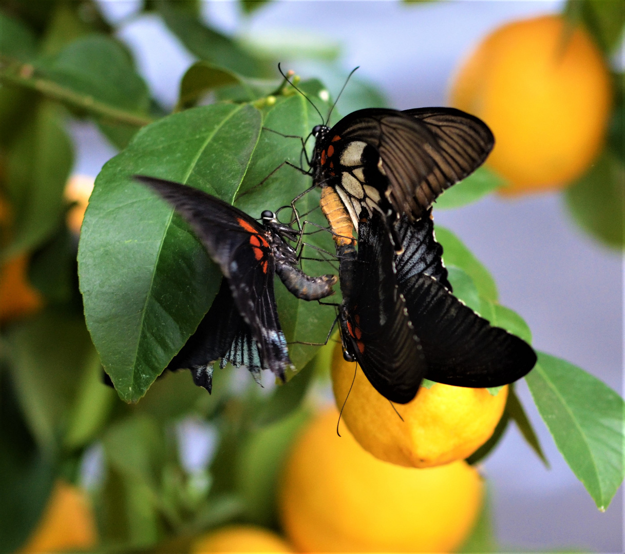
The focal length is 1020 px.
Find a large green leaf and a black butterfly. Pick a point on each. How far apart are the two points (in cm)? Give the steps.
Large green leaf: pixel (158, 241), depth ≈ 35.8 cm
Black butterfly: pixel (241, 284), depth ≈ 32.8 cm
Offset across the image ≈ 3.5 cm
Depth offset = 35.8 − 32.8 = 3.0 cm
Distance = √(offset across the image² + depth offset²) = √(3.5² + 3.0²) = 4.6 cm
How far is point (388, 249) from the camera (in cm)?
33.2
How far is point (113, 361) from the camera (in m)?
0.348
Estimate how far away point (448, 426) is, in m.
0.389
